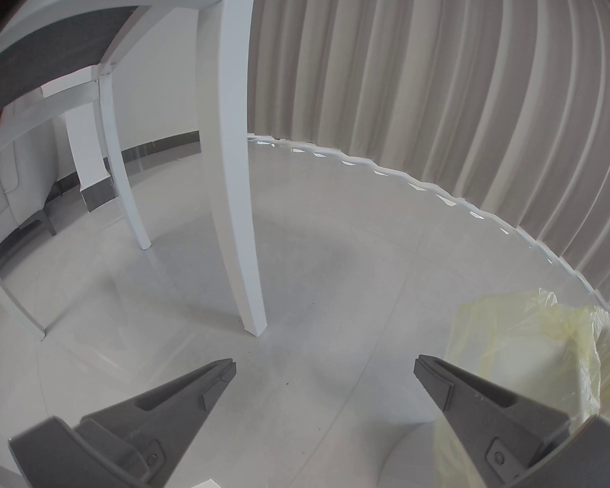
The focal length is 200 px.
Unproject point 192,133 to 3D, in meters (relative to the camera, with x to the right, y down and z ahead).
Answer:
(-0.942, -0.936, 1.435)

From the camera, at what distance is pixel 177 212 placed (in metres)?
0.563

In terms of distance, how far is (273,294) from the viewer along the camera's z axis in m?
0.350

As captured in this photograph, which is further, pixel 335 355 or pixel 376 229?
pixel 376 229

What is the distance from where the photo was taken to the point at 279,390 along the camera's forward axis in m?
0.220

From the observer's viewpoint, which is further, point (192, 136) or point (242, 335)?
point (192, 136)

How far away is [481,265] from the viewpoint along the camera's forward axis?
473 millimetres

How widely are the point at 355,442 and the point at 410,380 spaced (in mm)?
126

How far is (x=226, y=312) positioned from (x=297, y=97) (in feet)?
4.659

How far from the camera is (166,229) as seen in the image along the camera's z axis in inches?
19.29

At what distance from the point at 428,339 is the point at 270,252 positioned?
36.6 centimetres

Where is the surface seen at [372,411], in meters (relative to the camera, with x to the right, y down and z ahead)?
(0.087, 0.222, 0.199)

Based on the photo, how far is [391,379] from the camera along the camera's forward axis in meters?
0.234

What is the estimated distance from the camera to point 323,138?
1252mm

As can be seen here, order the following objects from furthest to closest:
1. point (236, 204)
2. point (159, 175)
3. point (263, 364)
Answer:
point (159, 175) → point (263, 364) → point (236, 204)

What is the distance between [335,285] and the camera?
0.379 meters

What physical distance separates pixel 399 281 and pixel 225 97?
427 millimetres

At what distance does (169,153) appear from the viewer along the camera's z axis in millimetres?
1218

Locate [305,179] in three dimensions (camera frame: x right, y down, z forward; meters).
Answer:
(0.000, -0.279, 0.840)

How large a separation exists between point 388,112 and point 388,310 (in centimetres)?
110.0

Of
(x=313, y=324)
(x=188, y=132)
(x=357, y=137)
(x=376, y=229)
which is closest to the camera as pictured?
(x=313, y=324)

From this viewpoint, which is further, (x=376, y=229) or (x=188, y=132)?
(x=188, y=132)

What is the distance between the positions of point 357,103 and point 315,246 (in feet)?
3.348
